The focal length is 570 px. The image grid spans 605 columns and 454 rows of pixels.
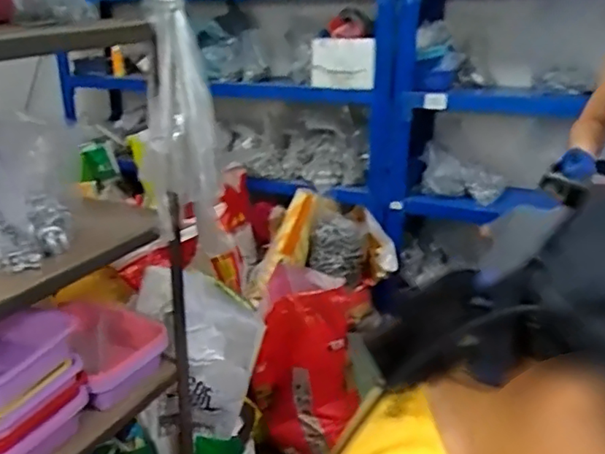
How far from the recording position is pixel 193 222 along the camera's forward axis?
4.812 feet

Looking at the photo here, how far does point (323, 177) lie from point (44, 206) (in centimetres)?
158.5

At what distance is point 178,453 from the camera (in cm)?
139.4

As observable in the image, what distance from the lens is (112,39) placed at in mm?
885

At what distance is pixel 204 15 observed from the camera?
90.48 inches

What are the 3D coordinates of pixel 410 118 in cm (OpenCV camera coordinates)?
(41.3, -41.6, 220.7)

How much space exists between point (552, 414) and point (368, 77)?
2010 millimetres

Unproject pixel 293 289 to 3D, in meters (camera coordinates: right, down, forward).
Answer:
(-0.027, 0.170, 1.544)

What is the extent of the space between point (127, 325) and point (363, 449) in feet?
3.06

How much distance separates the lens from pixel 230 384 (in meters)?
1.31

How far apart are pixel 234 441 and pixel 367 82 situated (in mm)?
1490

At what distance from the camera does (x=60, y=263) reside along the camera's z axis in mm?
911

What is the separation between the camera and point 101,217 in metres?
1.06

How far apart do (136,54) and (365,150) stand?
1.17 metres

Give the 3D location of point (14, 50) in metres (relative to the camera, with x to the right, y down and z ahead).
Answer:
(-0.369, -0.227, 0.707)

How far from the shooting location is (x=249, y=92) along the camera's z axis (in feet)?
7.73

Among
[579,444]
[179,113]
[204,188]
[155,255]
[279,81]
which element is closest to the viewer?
[579,444]

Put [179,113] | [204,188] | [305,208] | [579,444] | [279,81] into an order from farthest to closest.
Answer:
[279,81] → [305,208] → [204,188] → [179,113] → [579,444]

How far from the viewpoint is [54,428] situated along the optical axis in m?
0.97

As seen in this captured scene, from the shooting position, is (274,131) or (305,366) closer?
(305,366)

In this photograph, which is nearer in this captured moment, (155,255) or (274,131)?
(155,255)

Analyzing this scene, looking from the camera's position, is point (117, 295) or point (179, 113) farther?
point (117, 295)

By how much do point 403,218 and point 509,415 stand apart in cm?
199.7
